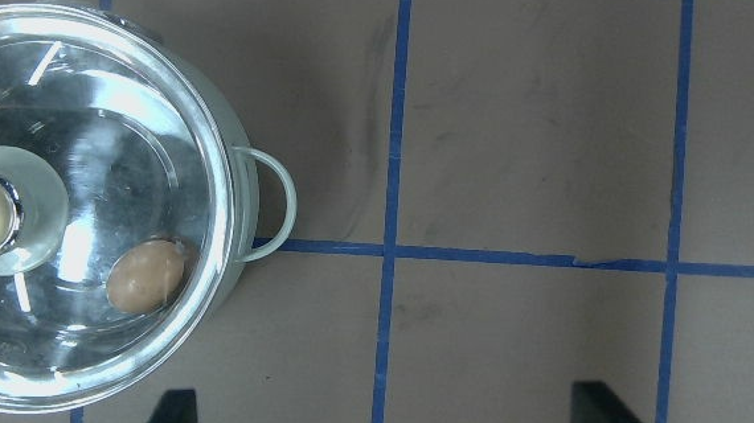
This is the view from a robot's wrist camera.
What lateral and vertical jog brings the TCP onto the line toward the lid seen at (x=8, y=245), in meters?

0.175 m left / 0.009 m up

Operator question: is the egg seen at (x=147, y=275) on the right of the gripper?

no

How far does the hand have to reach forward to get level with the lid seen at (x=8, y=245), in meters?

0.147 m

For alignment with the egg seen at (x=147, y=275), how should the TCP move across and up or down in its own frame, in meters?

0.136 m left / 0.032 m down

